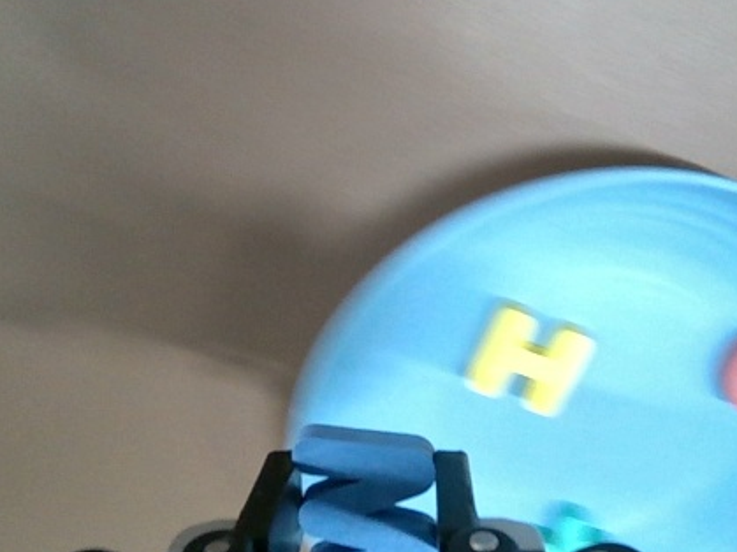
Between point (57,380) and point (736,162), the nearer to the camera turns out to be point (736,162).
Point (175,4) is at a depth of 7.3 inches.
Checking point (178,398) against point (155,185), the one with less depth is point (155,185).
